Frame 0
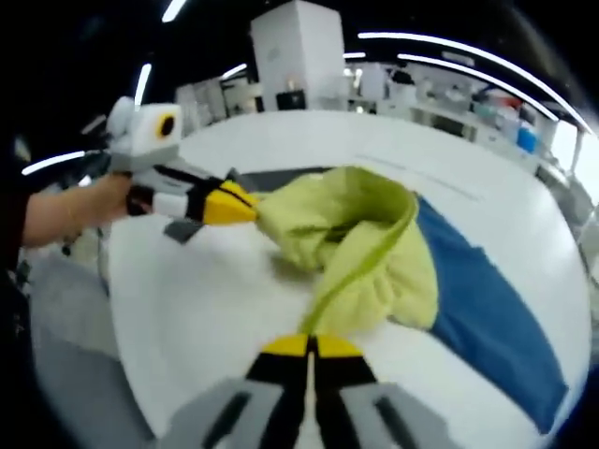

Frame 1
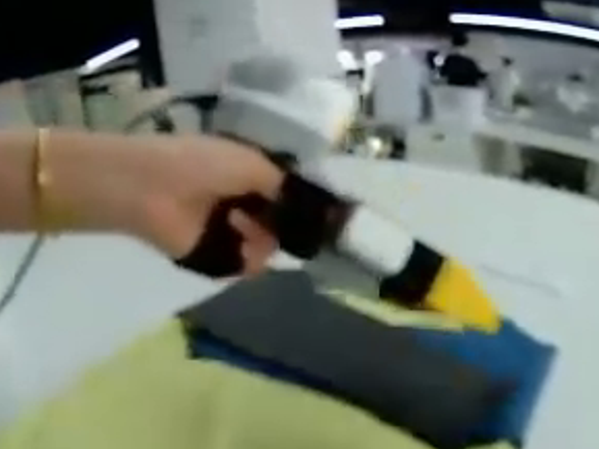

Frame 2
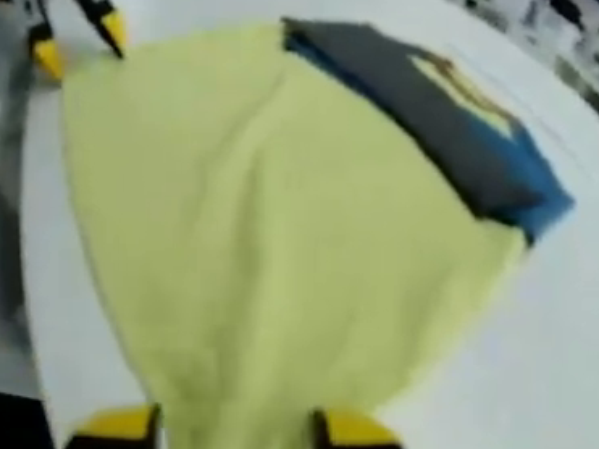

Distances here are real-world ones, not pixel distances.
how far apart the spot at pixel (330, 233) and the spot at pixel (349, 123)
10.3 cm.

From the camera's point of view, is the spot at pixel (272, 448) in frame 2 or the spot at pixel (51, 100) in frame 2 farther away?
The spot at pixel (51, 100) in frame 2.

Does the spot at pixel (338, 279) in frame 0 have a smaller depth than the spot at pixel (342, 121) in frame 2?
Yes.

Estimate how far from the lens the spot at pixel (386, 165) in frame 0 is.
36.6 cm.

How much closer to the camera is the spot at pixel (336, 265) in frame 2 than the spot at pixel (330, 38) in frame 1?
311.9 cm.

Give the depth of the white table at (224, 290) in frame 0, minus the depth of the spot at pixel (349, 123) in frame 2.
-3.9 cm.

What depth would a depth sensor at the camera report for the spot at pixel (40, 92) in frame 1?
516.4 cm.

